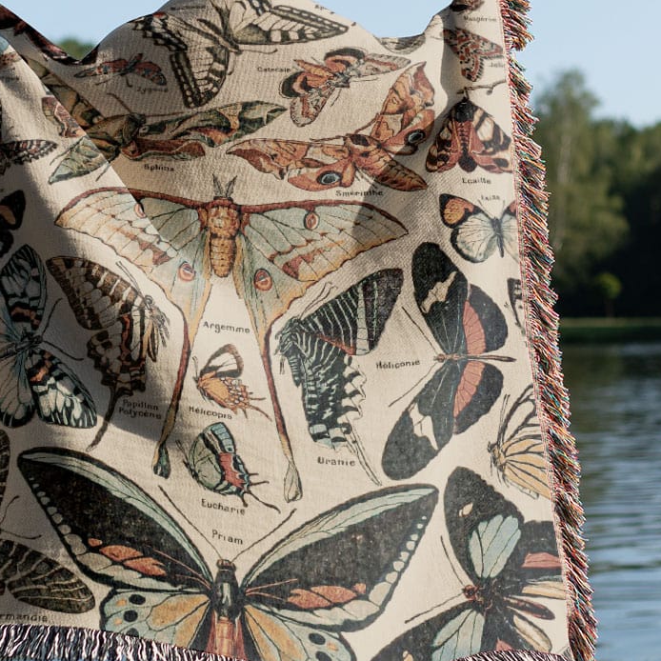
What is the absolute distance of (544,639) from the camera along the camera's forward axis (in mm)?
3012

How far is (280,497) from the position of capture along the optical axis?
9.66 ft

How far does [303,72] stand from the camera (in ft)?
10.3

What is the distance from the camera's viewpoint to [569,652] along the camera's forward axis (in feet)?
10.0

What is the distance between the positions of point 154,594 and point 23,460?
0.40m

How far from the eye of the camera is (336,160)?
3153 millimetres

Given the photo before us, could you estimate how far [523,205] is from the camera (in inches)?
128

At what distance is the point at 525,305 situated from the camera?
3.19 metres

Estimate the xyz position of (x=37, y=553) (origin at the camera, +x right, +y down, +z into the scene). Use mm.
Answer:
(-594, 453, 2901)

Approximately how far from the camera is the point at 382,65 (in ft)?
10.5

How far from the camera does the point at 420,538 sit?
117 inches

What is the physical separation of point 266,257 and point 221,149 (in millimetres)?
251

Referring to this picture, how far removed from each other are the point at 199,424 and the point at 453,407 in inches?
21.5

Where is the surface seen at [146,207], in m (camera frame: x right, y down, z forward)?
(-0.39, -0.26, 3.09)

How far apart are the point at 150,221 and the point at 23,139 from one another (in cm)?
33

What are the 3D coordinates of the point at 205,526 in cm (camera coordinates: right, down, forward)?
(-25, 40, 292)

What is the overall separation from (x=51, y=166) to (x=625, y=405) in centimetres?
2760

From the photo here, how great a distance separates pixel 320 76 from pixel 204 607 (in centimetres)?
116
